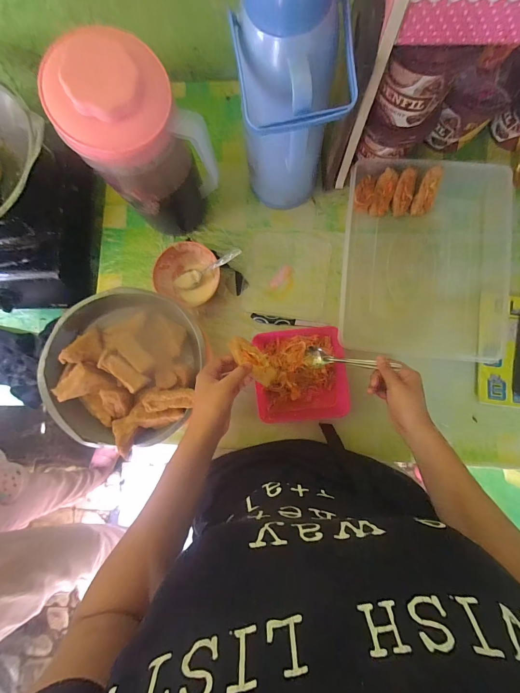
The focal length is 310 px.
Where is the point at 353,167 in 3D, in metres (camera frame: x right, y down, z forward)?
(0.174, -0.333, 0.572)

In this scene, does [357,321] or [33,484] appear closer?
[357,321]

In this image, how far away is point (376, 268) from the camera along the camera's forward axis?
2.006 feet

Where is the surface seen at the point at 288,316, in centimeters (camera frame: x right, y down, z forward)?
(5.8, -6.0, 61.7)

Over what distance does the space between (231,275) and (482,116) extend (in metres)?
0.524

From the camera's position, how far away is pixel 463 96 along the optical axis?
51.7cm

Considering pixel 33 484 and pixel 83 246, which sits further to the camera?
pixel 33 484

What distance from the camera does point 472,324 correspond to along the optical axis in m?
0.591

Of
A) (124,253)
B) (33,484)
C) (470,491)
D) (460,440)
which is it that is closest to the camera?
(470,491)

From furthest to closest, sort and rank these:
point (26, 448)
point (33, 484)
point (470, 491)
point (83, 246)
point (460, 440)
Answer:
1. point (26, 448)
2. point (33, 484)
3. point (83, 246)
4. point (460, 440)
5. point (470, 491)

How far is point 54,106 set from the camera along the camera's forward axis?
1.202ft

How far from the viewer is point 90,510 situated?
137.0cm

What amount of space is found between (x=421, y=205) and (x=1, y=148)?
843 millimetres

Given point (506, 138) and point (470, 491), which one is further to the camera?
point (506, 138)

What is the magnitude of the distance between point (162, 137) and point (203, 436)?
0.396m

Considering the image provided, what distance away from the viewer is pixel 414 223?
0.616 metres

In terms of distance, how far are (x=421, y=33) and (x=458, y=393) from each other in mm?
540

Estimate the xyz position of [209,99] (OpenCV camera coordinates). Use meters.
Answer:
(-0.108, -0.528, 0.656)

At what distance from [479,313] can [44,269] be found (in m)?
0.879

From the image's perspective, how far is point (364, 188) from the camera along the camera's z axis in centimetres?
59.5

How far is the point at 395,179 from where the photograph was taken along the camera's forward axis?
23.04 inches

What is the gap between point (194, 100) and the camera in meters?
0.664

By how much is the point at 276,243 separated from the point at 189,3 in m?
0.472
